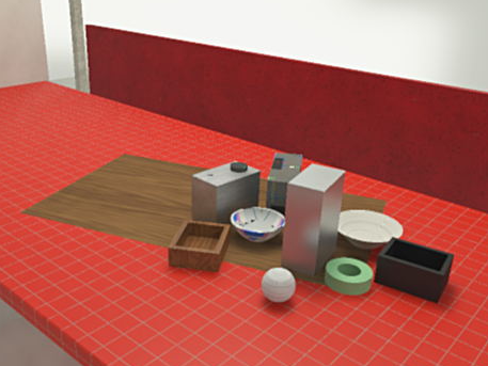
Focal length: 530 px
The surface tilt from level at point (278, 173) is 0°.
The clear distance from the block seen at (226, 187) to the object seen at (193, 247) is 3.2cm.
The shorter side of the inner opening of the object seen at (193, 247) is 5.6cm.
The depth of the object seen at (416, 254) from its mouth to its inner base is 3.7cm.
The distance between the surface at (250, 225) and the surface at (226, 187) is 7.3cm.
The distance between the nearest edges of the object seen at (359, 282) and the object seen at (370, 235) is 3.9cm.
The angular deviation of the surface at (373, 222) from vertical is 47°.
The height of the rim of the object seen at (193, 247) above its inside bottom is 2.2cm.
